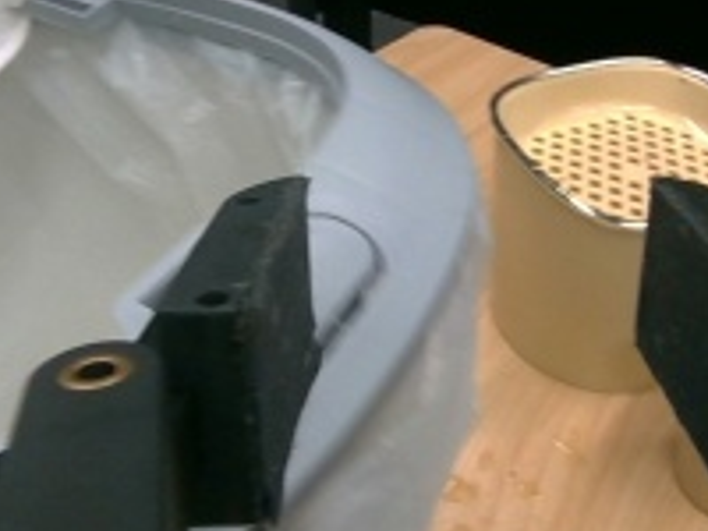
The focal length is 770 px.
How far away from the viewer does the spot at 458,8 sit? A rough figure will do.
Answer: About 152 cm
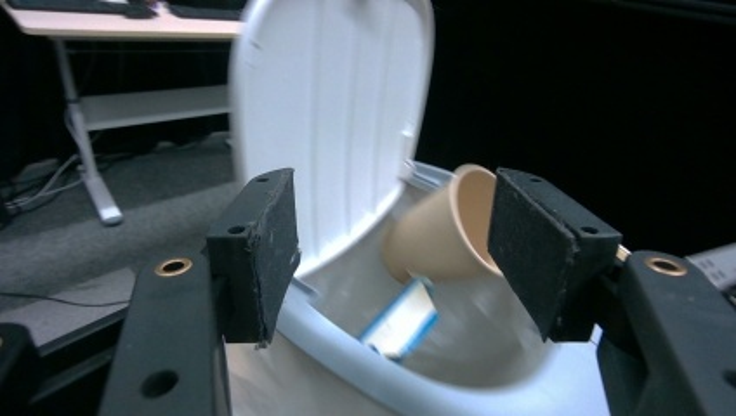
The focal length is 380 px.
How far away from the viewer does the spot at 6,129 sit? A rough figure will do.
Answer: About 158 cm
